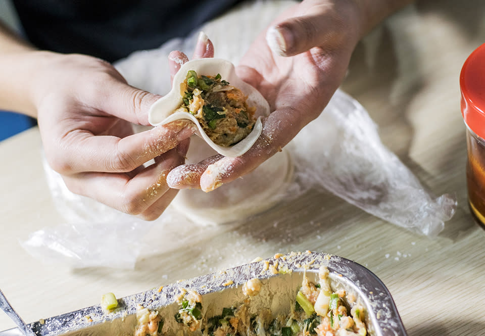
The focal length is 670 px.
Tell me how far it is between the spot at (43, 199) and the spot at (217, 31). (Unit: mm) 243 millimeters
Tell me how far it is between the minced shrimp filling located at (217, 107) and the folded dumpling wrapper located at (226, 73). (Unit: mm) 37 millimeters
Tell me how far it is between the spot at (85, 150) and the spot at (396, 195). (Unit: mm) 232 millimeters
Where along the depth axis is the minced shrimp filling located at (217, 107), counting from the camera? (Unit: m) 0.458 meters
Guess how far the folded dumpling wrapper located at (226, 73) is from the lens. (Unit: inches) 19.0 inches
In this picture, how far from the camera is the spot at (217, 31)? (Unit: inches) 26.3 inches
